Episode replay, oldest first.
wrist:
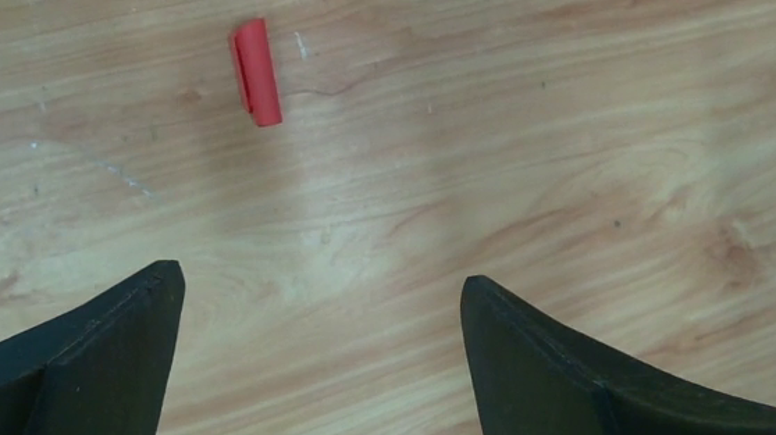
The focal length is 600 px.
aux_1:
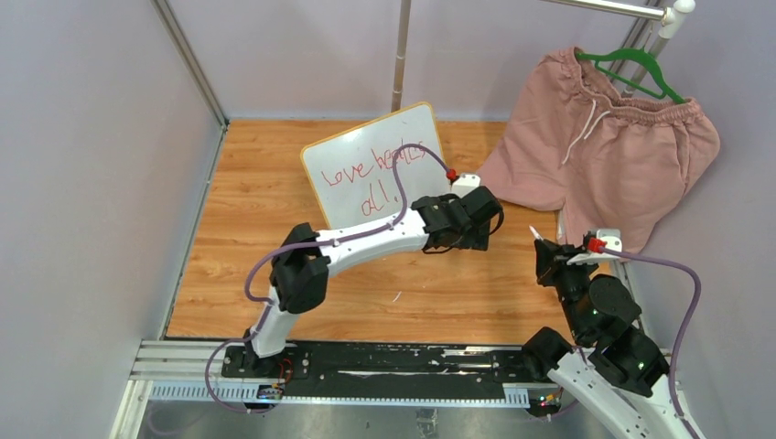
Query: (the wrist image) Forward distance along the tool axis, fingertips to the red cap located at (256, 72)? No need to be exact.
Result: About 113 mm.
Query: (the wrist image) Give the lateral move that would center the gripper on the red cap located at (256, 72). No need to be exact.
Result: Looks like 28 mm left.
